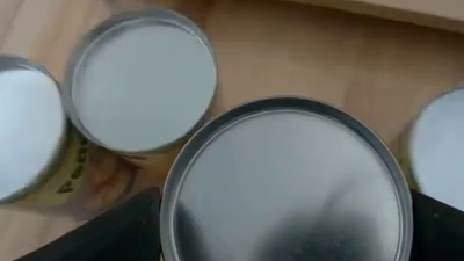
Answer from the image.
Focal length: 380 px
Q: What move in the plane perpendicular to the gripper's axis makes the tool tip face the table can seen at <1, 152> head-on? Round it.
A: left 11 cm, then up 0 cm
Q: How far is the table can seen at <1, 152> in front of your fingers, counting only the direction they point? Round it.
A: about 4 cm
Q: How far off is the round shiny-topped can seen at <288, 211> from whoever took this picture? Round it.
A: about 9 cm
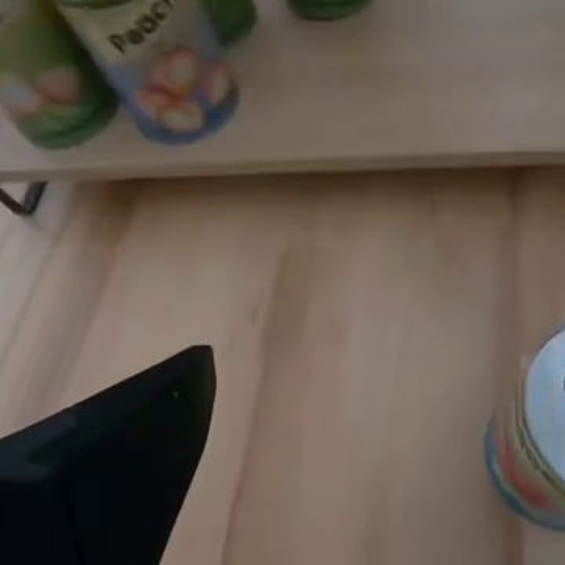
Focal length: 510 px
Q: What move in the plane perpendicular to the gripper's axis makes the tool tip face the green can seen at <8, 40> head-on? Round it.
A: left 18 cm, then up 9 cm
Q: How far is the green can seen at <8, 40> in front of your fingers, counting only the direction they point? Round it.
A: about 18 cm
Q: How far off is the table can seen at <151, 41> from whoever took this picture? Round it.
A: about 24 cm
